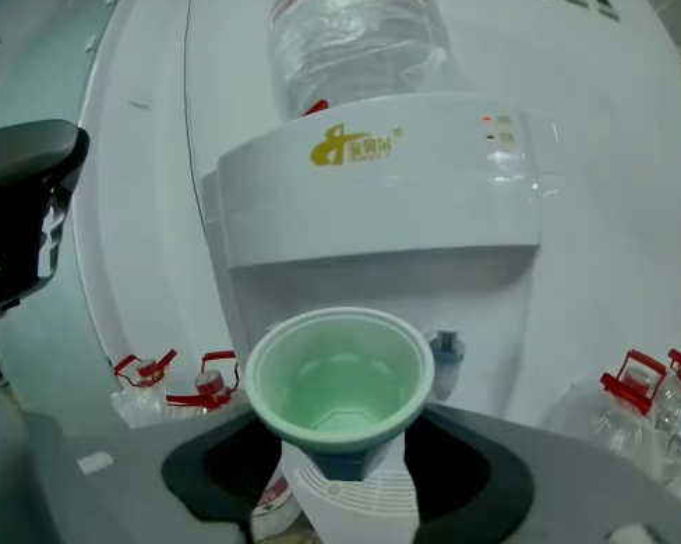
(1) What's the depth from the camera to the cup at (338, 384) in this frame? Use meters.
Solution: 0.09 meters.
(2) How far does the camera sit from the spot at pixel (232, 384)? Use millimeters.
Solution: 424 millimeters.
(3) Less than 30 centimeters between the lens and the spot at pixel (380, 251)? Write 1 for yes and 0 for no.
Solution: 1
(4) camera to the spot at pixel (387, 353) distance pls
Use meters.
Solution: 0.09 meters.
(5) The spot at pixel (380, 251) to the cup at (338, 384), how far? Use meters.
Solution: 0.08 meters.
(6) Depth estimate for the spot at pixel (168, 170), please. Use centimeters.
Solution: 57 centimeters.
